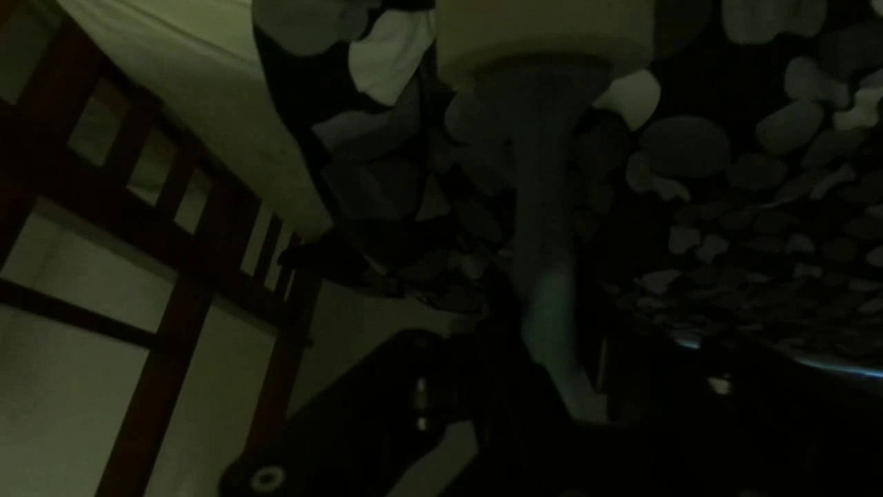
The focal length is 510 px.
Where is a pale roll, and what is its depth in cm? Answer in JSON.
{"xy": [546, 35], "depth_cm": 12.7}
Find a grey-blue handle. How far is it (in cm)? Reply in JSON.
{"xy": [546, 186], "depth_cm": 14.7}
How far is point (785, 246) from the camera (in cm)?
65.8
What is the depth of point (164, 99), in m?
0.585
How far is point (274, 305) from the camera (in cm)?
99.8
